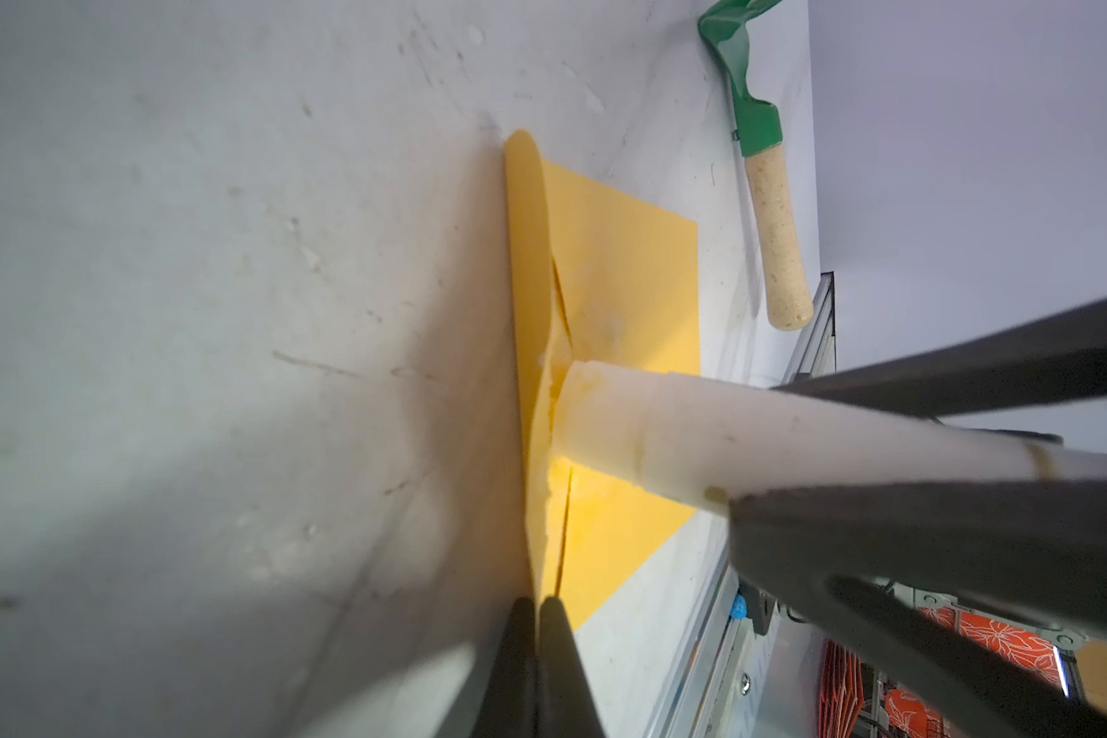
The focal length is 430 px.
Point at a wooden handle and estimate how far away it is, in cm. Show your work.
Position in the image: (788, 294)
Edge pixels: (766, 150), (793, 329)
Apparent span = sqrt((793 - 766)^2 + (329 - 150)^2) = 181 px
True span: about 8.7 cm
Depth = focal length * true span / apparent span = 430 * 8.7 / 181 = 20.7 cm
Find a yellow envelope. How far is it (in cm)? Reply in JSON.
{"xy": [604, 251], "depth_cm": 11.7}
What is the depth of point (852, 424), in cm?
7.3
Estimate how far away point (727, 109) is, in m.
0.205
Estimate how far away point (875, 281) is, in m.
0.485
